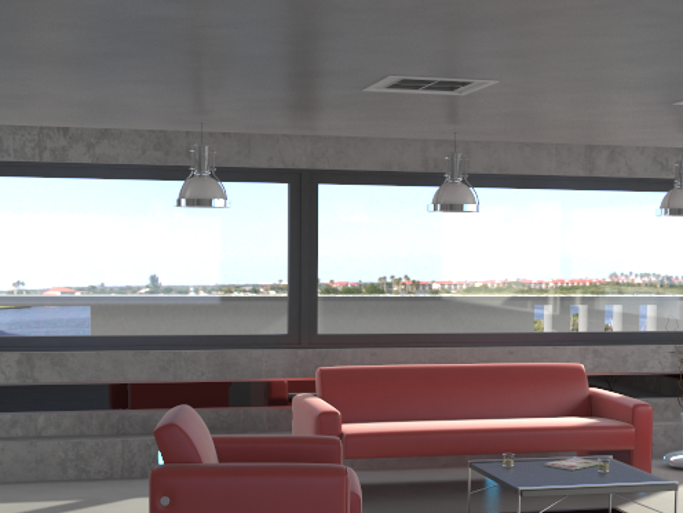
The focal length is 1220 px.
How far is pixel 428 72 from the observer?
5.83 metres

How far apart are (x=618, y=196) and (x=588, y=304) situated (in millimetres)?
998

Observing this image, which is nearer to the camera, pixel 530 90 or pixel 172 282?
pixel 530 90

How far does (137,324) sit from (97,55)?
4797 millimetres

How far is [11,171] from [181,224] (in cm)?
138

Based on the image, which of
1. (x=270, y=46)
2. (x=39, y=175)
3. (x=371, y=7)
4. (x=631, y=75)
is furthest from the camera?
(x=39, y=175)

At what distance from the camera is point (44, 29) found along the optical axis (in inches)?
191

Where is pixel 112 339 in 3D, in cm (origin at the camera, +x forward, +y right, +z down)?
(993, -185, 68)

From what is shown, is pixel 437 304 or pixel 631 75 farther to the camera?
pixel 437 304

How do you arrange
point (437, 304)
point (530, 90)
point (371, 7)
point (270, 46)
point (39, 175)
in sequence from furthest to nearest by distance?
point (437, 304)
point (39, 175)
point (530, 90)
point (270, 46)
point (371, 7)

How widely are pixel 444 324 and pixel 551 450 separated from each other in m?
2.04

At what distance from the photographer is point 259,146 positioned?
1008 cm

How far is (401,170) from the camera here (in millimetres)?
10338

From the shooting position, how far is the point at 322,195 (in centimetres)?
1035

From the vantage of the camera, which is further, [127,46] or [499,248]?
[499,248]

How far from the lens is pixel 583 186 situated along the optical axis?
35.4 ft

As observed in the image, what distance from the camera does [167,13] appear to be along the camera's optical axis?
176 inches

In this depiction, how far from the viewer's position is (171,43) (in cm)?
512

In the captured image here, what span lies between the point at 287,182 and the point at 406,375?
194 cm

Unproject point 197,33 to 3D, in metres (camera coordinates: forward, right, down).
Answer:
(4.88, -0.56, -0.87)

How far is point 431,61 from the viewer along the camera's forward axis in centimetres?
549

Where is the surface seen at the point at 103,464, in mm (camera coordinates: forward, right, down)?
(9515, -1854, 1620)

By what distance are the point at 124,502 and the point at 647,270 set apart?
5.18 meters
